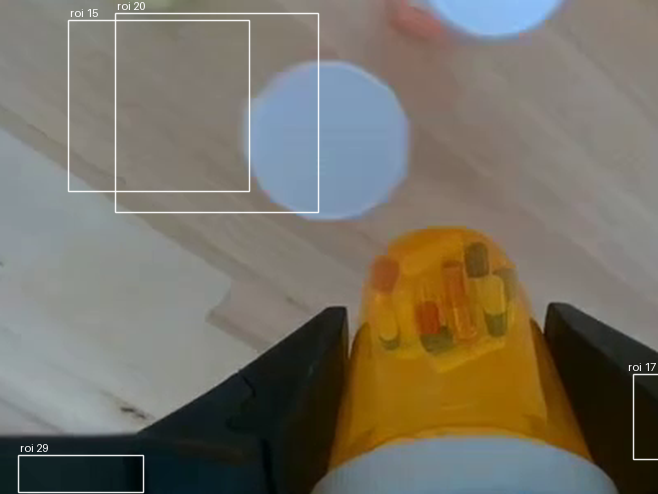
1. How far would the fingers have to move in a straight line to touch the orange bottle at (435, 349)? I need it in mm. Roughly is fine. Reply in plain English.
Estimated at 24 millimeters.
